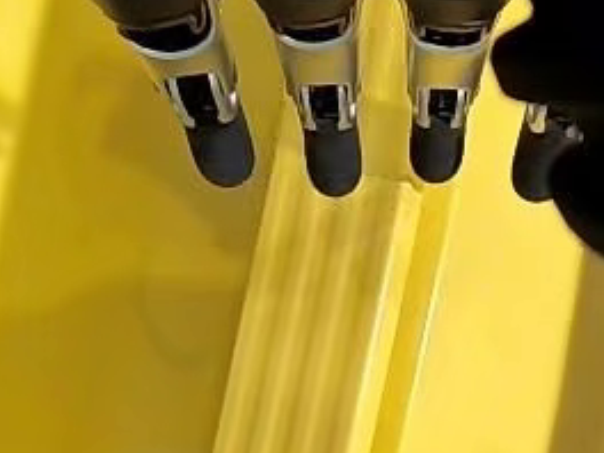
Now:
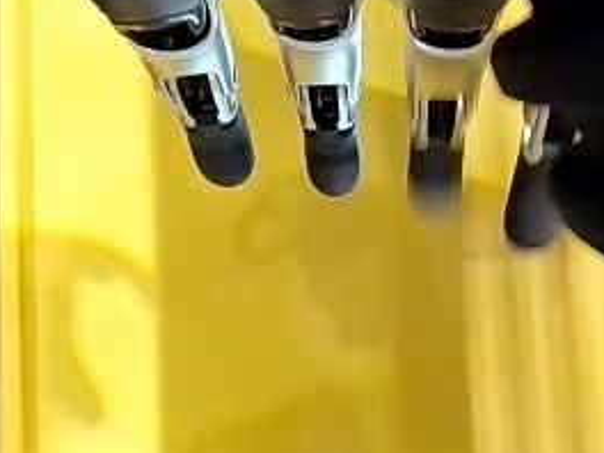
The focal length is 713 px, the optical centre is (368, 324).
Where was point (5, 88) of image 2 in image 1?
out of view
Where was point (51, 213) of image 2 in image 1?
out of view
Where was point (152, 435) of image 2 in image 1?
out of view
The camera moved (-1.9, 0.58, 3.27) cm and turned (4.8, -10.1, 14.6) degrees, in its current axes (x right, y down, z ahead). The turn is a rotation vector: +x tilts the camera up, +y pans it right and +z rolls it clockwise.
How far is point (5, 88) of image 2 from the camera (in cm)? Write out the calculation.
Match in image 1: out of view, so can't triangulate
Depth ~ 41.6 cm
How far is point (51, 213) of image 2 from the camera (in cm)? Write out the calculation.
Match in image 1: out of view, so can't triangulate
Depth ~ 40.4 cm
